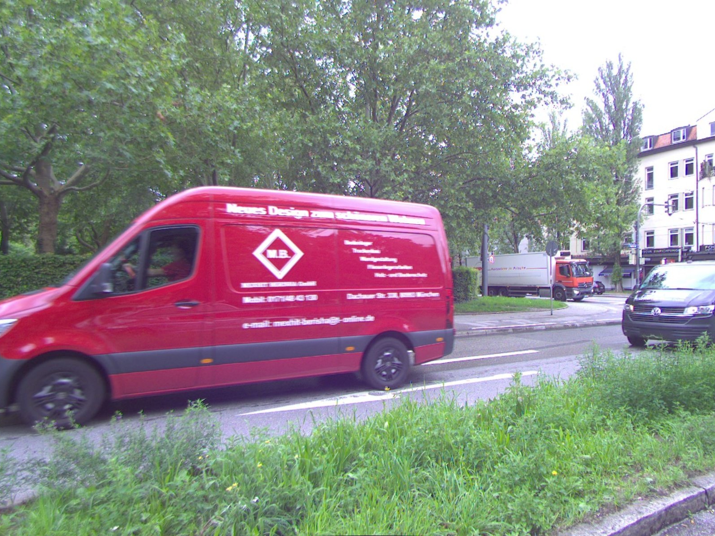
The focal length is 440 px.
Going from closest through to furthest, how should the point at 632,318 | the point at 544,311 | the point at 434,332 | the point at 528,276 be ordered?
the point at 434,332 → the point at 632,318 → the point at 544,311 → the point at 528,276

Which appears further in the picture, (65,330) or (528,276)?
(528,276)

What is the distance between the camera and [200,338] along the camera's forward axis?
4.95 meters

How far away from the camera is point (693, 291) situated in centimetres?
931

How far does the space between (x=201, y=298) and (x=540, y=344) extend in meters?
7.87

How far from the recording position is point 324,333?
557 centimetres

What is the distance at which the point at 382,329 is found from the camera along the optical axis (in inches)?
232

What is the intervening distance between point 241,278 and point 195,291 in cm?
53

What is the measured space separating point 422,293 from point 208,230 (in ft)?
9.64

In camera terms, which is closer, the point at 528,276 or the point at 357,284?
the point at 357,284

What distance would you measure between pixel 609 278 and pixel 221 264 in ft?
198

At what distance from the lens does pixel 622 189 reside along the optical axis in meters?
54.9

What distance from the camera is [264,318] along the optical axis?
5.26 m

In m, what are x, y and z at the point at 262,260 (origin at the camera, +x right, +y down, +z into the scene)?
(-1.12, -0.09, 5.30)

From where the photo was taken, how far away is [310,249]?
5.60 metres

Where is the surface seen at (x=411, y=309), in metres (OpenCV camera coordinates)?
(0.76, 0.56, 6.13)

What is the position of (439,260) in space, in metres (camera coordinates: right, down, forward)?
(1.21, -0.11, 6.43)

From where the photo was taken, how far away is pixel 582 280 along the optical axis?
3146 centimetres

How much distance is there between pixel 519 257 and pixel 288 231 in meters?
32.4

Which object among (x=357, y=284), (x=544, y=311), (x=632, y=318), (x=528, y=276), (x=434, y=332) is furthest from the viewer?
(x=528, y=276)

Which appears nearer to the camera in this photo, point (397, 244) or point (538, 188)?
point (397, 244)

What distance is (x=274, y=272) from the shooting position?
5.35 metres

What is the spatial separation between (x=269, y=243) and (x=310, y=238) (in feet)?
1.77
